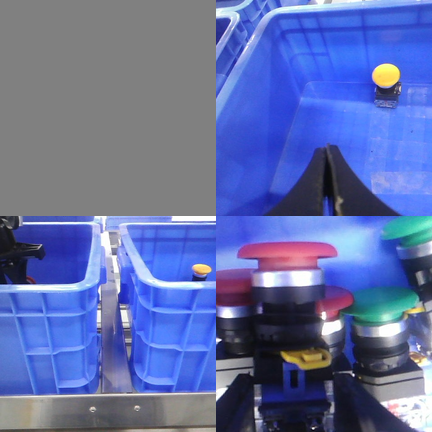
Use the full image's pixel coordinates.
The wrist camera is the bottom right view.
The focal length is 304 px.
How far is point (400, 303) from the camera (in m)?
0.139
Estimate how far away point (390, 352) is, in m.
0.149
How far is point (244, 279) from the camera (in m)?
0.131
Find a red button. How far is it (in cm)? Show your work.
Pixel: (287, 251)
Endpoints: (237, 256), (335, 256)
Apparent span = 335 - 237 = 98 px
Real span: about 3.9 cm
Depth = focal length * real span / apparent span = 304 * 3.9 / 98 = 12.1 cm
